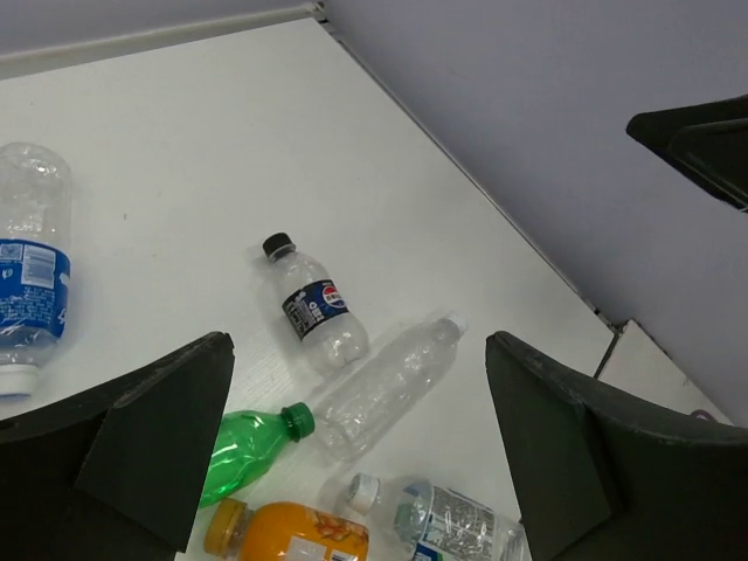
In standard pixel coordinates, does the white cap at pixel (16,376) have a larger x-coordinate than the orange bottle at pixel (274,532)?
No
Taking x to grow rightward, would the offset dx = x_centre - x_object for the white cap at pixel (16,376) be positive or negative?
Positive
